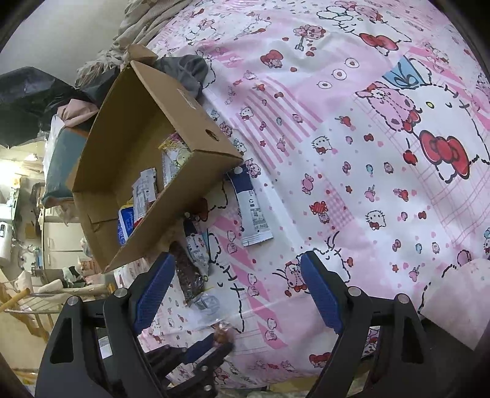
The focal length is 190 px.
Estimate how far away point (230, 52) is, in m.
0.23
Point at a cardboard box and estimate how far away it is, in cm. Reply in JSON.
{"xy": [211, 152], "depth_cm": 15.5}
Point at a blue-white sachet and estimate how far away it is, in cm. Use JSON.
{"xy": [251, 211], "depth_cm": 18.6}
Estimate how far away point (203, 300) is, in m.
0.22
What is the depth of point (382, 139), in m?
0.12
